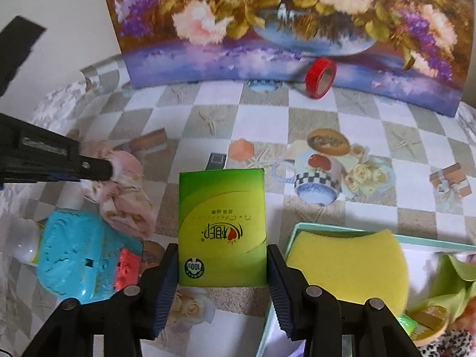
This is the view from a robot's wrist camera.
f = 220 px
d(the green tissue pack seen at [222, 225], the blue plastic toy seen at [84, 261]): 116 millimetres
the flower painting or the green tissue pack farther away: the flower painting
the green tissue pack grasp width: 45 millimetres
Distance (the yellow sponge seen at [348, 268], the flower painting seen at [288, 11]): 294 millimetres
